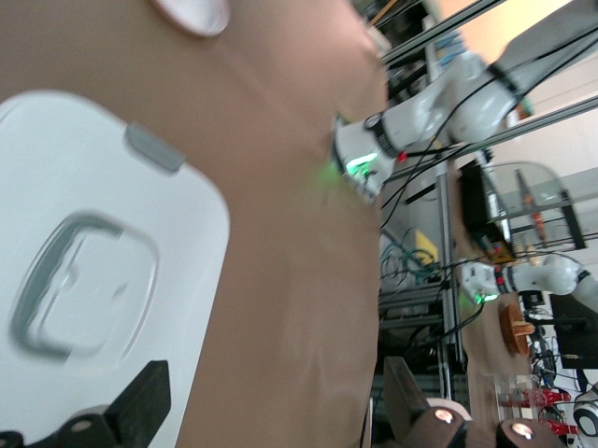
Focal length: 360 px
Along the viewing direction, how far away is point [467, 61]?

about 79.7 cm

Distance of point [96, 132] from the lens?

about 34.9 cm

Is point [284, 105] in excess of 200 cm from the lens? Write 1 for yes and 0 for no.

0

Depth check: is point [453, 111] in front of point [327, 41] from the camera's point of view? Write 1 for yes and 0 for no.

1

